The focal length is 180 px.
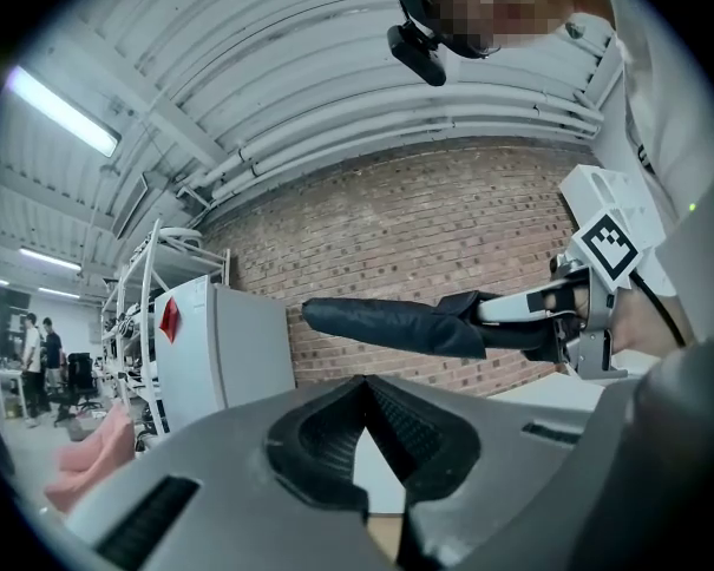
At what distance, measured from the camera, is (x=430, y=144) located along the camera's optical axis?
1.123 m

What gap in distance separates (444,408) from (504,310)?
152 millimetres

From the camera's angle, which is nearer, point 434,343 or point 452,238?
point 434,343

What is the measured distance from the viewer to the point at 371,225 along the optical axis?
3.576ft

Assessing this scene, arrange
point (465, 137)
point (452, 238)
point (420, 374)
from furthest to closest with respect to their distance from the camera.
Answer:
point (465, 137) → point (452, 238) → point (420, 374)

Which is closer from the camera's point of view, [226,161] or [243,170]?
[226,161]

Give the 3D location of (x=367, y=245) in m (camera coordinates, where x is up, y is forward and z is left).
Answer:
(0.243, 1.071, -0.065)

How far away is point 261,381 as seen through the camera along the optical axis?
2.300 ft

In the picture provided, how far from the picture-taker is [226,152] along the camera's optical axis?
1.176m

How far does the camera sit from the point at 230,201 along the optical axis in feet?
4.891

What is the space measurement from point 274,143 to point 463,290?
1.511 metres

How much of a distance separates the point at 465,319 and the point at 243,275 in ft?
4.874

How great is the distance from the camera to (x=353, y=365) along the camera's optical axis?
958 mm

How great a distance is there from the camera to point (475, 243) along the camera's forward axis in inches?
36.38

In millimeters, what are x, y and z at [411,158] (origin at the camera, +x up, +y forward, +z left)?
(946, 1127, -400)

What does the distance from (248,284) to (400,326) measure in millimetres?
1348

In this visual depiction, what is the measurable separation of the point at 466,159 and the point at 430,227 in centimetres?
68.9

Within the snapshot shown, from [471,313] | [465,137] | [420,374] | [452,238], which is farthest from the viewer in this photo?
[465,137]

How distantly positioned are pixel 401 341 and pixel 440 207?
42.86 inches

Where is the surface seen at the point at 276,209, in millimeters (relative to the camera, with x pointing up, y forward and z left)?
(617, 1309, 649)

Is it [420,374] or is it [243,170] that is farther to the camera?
[243,170]

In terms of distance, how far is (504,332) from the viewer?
0.515ft

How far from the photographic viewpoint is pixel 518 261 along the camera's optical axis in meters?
0.841
